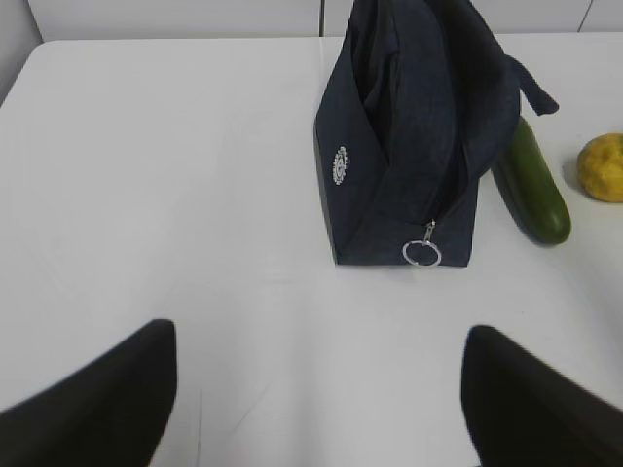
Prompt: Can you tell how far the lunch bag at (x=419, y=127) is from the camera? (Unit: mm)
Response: 262 mm

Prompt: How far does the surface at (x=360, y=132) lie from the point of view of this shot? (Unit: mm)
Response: 313 mm

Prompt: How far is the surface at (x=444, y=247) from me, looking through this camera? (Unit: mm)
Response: 310 mm

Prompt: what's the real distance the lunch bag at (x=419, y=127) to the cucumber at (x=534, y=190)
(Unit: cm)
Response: 14.7 cm

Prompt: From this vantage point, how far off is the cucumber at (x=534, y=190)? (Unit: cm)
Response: 35.9 cm

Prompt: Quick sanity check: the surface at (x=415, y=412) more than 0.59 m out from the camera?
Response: nope

